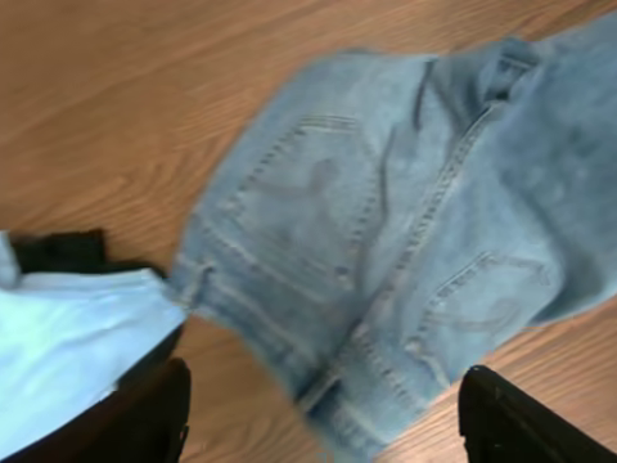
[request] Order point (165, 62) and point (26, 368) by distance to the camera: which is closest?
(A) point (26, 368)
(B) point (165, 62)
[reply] A
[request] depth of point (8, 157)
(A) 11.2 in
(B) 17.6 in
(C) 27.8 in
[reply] B
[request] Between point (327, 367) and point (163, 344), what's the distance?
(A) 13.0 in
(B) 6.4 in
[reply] B
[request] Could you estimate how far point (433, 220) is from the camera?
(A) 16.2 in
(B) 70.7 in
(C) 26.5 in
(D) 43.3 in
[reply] A
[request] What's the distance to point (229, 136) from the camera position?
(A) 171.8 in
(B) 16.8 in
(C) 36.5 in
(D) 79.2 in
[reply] B
